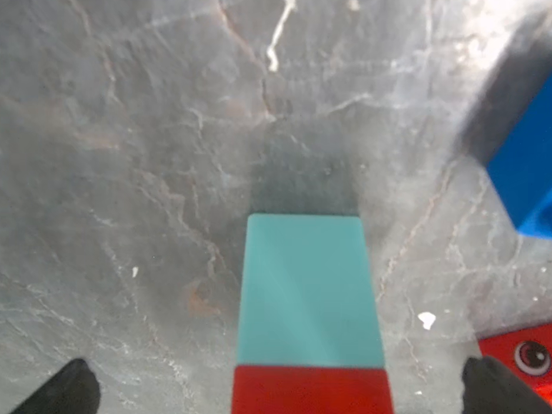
Ignore everything else; how wide is the light blue block at pixel [308, 307] (cm)? Leave out the unit.
3.1

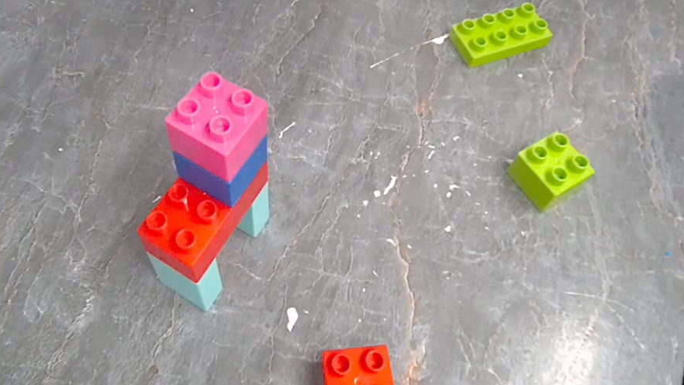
Ignore everything else; how wide is the pink brick at pixel [221, 117] (cm)? Leave out the unit.
3.6

